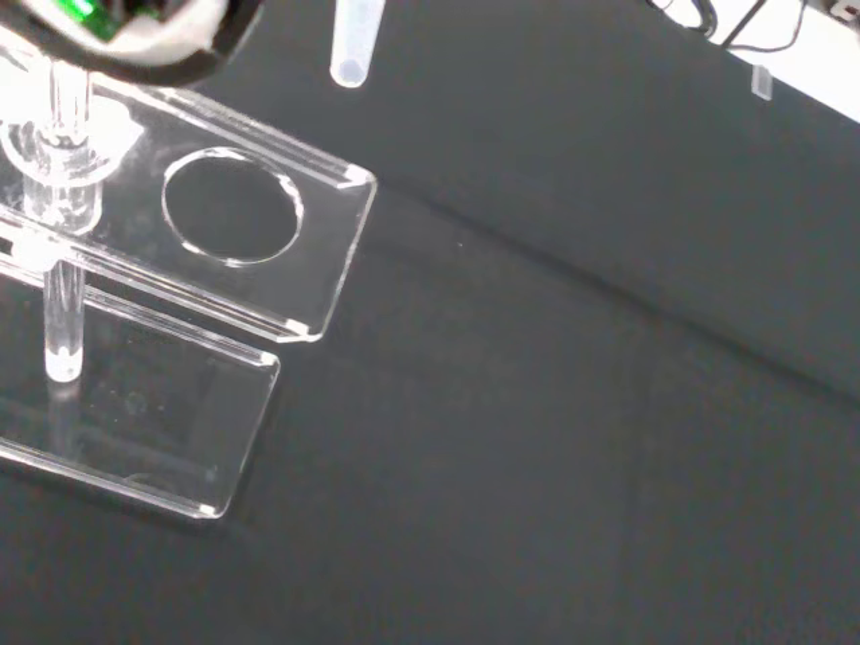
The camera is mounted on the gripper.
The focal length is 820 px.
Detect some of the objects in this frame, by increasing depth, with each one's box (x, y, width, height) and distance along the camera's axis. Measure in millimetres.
1. translucent plastic tube: [24, 59, 77, 324]; 256 mm
2. clear acrylic rack: [0, 32, 376, 487]; 265 mm

